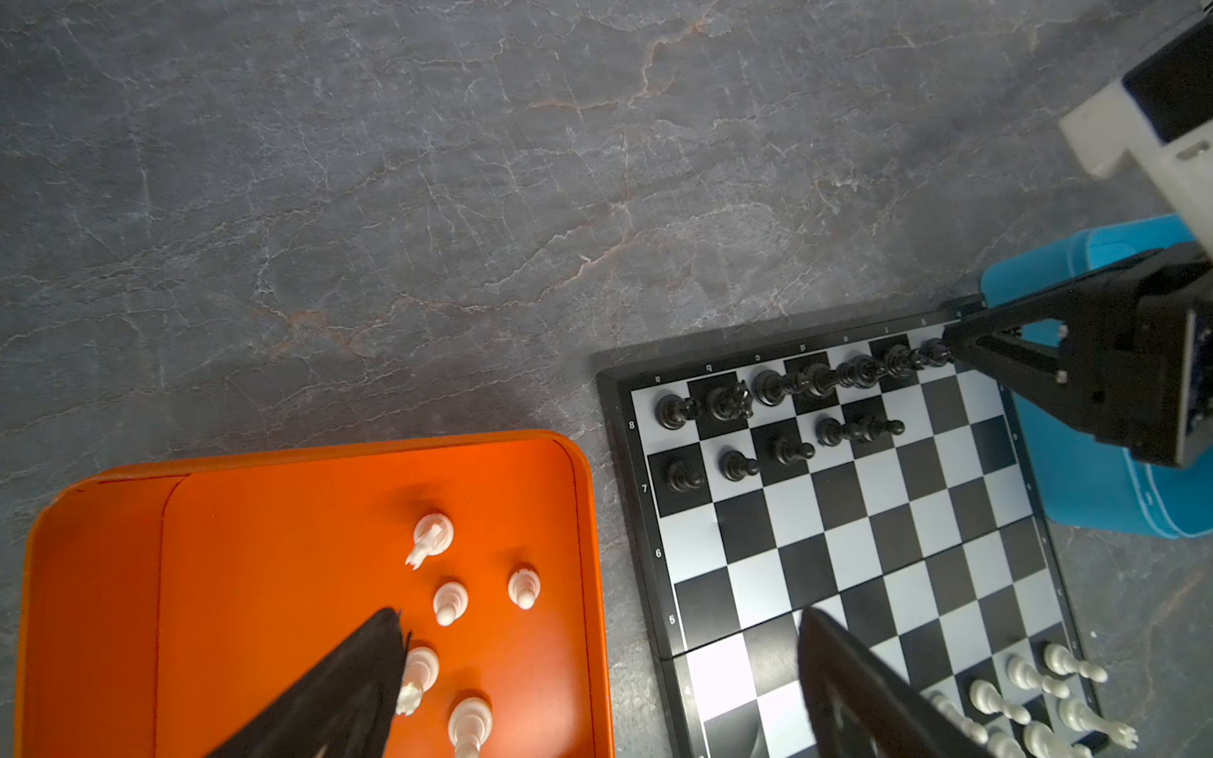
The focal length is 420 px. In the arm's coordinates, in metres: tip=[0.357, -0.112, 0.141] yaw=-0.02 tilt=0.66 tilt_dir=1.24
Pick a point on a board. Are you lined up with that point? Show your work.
Board: at (894, 532)
Spot straight below the gripper: (540, 532)
Error right in the picture ≈ 0.209 m
Error up in the picture ≈ -0.008 m
Picture right, in the arm's axes = (cos(yaw), sin(yaw)) = (cos(-0.02), sin(-0.02)) = (1.000, -0.020)
Picture up, in the arm's axes = (-sin(yaw), cos(yaw)) = (0.020, 1.000)
Move = error right × picture right + error up × picture up = 0.209 × (1.000, -0.020) + (-0.008) × (0.020, 1.000) = (0.209, -0.012) m
Target = tip + move = (0.357, -0.112) + (0.209, -0.012) = (0.566, -0.124) m
Length of the move = √(0.209² + (-0.012)²) = 0.209 m
Lined up (within 0.02 m)? 0.209 ≥ 0.02, so no
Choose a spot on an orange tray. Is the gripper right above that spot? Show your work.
Orange tray: at (208, 570)
Spot straight below the gripper: (540, 532)
Error right in the picture ≈ -0.145 m
Error up in the picture ≈ -0.009 m
Picture right, in the arm's axes = (cos(yaw), sin(yaw)) = (cos(-0.02), sin(-0.02)) = (1.000, -0.020)
Picture up, in the arm's axes = (-sin(yaw), cos(yaw)) = (0.020, 1.000)
Move = error right × picture right + error up × picture up = -0.145 × (1.000, -0.020) + (-0.009) × (0.020, 1.000) = (-0.145, -0.006) m
Target = tip + move = (0.357, -0.112) + (-0.145, -0.006) = (0.212, -0.118) m
Length of the move = √((-0.145)² + (-0.006)²) = 0.145 m
Lined up (within 0.02 m)? 0.145 ≥ 0.02, so no
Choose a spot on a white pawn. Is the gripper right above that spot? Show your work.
White pawn: at (987, 701)
Spot straight below the gripper: (540, 532)
Error right in the picture ≈ 0.258 m
Error up in the picture ≈ -0.097 m
Picture right, in the arm's axes = (cos(yaw), sin(yaw)) = (cos(-0.02), sin(-0.02)) = (1.000, -0.020)
Picture up, in the arm's axes = (-sin(yaw), cos(yaw)) = (0.020, 1.000)
Move = error right × picture right + error up × picture up = 0.258 × (1.000, -0.020) + (-0.097) × (0.020, 1.000) = (0.256, -0.102) m
Target = tip + move = (0.357, -0.112) + (0.256, -0.102) = (0.613, -0.214) m
Length of the move = √(0.256² + (-0.102)²) = 0.276 m
Lined up (within 0.02 m)? 0.276 ≥ 0.02, so no
